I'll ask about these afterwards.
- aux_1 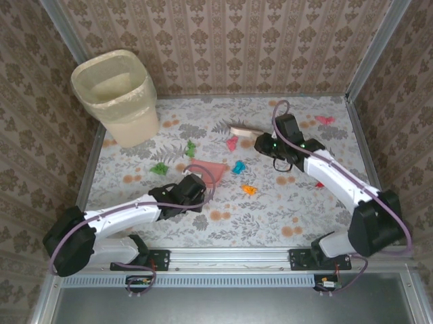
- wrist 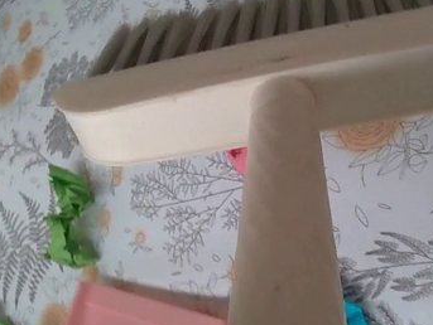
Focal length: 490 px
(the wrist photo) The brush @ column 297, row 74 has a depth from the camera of 147 mm.
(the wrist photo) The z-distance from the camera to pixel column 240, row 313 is 85 mm.
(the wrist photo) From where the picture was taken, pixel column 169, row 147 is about 167 mm away.
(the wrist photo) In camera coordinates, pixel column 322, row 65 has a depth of 144 mm.
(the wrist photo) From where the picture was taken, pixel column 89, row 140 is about 171 mm away.
